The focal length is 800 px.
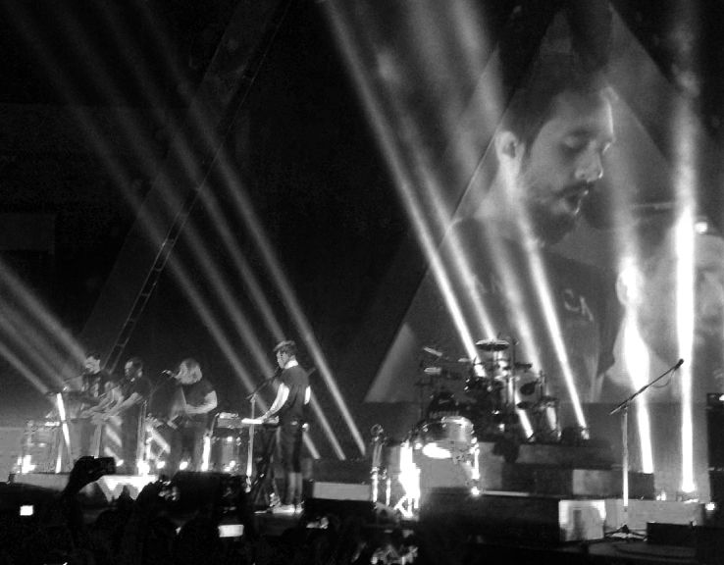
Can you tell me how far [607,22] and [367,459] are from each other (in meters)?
6.63

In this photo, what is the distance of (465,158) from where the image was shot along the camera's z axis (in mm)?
11523

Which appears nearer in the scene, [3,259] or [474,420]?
[474,420]

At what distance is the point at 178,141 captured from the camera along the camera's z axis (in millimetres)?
11859

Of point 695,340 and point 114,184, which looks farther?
point 114,184

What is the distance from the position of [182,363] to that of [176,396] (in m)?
0.39

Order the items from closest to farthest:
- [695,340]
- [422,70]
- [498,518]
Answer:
1. [498,518]
2. [695,340]
3. [422,70]

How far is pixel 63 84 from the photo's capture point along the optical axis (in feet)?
39.1

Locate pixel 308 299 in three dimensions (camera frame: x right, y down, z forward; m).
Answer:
(-0.78, 0.25, 11.55)

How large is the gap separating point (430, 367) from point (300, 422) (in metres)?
3.48

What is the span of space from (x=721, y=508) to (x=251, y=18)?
9.16 m

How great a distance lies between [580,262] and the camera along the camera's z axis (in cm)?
1058

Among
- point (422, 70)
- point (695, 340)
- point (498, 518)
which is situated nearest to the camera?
point (498, 518)

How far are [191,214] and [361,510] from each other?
8268 millimetres

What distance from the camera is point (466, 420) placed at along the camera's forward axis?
891 centimetres

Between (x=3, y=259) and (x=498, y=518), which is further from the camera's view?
(x=3, y=259)

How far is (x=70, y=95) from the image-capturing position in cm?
1196

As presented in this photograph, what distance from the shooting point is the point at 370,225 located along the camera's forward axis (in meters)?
11.7

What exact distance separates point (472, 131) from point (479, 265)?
1.94 m

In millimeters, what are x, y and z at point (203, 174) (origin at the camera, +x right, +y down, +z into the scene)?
(-2326, -1592, 11695)

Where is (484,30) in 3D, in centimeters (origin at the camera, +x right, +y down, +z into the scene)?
(175, -361, 1143)

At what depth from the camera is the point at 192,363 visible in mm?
9328

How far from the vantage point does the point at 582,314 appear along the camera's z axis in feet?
34.4
